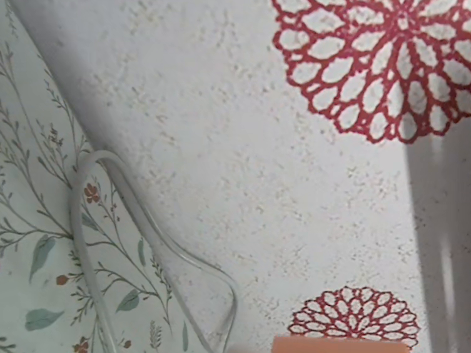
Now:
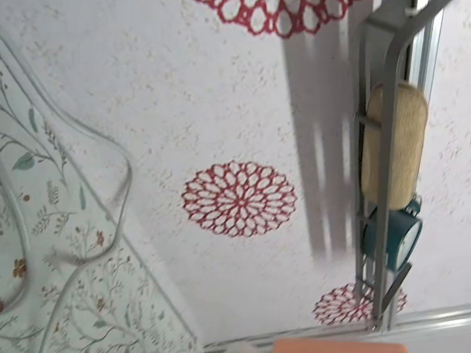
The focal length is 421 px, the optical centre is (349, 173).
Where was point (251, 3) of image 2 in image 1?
[371, 108]
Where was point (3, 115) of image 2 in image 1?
[112, 250]
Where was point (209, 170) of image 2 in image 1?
[319, 298]
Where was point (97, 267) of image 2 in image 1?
out of view
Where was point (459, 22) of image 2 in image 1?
out of view
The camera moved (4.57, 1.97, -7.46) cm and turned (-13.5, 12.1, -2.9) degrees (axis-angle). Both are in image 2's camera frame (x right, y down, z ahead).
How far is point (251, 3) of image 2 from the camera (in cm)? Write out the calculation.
Match in image 1: (371, 108)
Lens distortion: small, but non-square pixels can throw off triangulation
Estimated depth ≈ 42.2 cm
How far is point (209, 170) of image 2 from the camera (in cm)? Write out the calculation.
Match in image 1: (319, 298)
Lens distortion: small, but non-square pixels can throw off triangulation
Estimated depth ≈ 58.2 cm
